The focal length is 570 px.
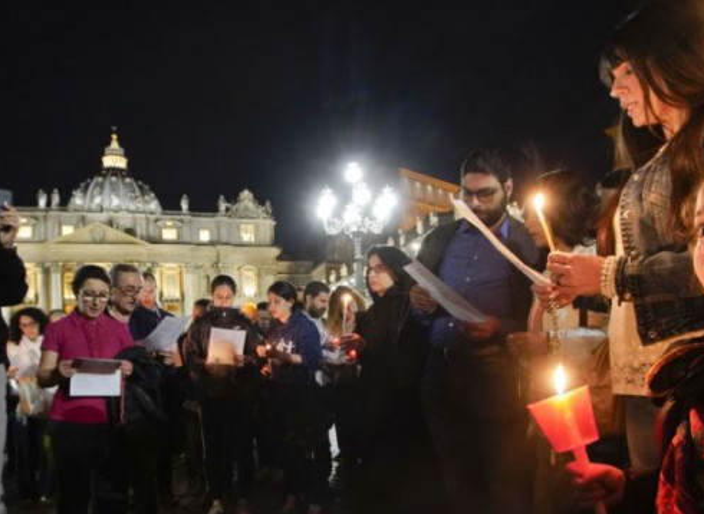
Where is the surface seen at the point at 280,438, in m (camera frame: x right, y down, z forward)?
(-0.78, 1.99, 6.15)

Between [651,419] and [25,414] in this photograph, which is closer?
[651,419]

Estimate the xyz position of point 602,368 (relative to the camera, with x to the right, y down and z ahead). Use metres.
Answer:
(1.05, 0.47, 2.43)

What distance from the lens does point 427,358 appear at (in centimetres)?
420

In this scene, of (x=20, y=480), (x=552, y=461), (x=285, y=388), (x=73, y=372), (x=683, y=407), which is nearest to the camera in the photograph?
(x=683, y=407)

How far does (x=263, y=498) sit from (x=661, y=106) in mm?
6019

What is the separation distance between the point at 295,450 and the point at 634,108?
480cm

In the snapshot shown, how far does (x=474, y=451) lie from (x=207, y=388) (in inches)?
128

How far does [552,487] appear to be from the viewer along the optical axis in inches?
147

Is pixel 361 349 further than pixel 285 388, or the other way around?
pixel 285 388

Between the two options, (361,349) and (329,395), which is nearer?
(361,349)

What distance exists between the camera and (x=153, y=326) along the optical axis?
7.36 m

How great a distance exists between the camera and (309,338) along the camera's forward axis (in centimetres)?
611

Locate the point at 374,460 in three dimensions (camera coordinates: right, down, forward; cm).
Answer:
(19, 173, 480)

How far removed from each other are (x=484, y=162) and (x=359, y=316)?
204cm

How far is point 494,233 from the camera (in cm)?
379

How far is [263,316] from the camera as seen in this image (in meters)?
10.4

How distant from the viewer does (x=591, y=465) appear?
4.89ft

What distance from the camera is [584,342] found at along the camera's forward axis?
325 cm

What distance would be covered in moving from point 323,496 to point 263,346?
1653 mm

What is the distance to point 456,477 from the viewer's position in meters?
3.55

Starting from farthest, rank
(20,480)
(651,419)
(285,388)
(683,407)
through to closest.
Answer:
1. (20,480)
2. (285,388)
3. (651,419)
4. (683,407)

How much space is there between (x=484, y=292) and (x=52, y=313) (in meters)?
10.7
